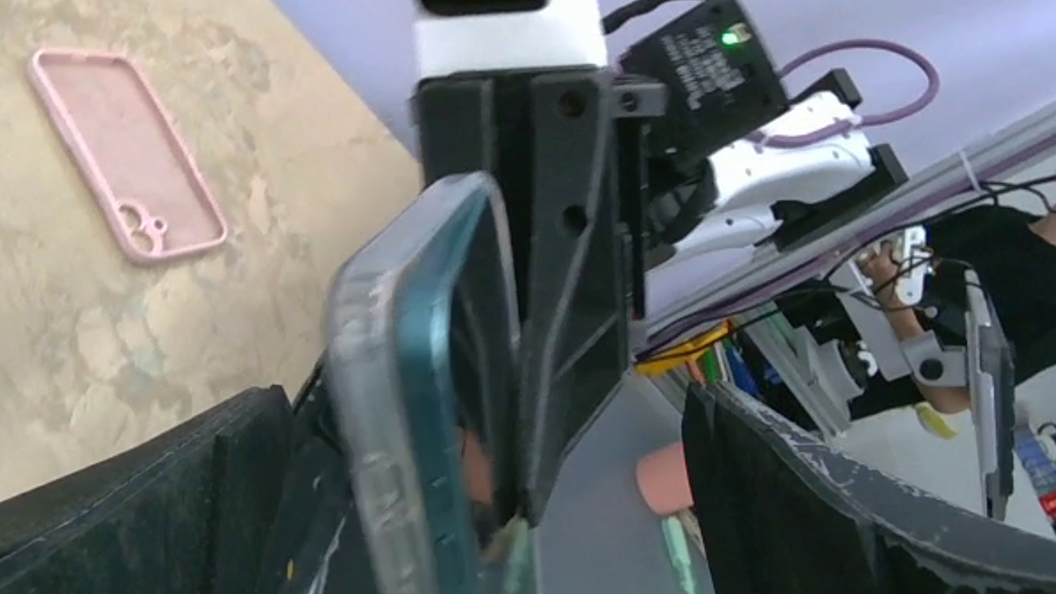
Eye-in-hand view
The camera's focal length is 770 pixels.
1. Find the pink case and give the pixel.
<130, 156>
